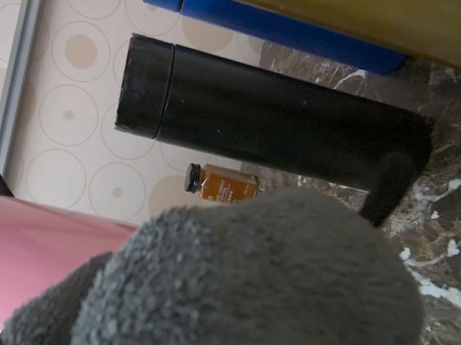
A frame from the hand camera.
Question: Do you know how wide the lid at (146,80) is?
Answer: 2.8 cm.

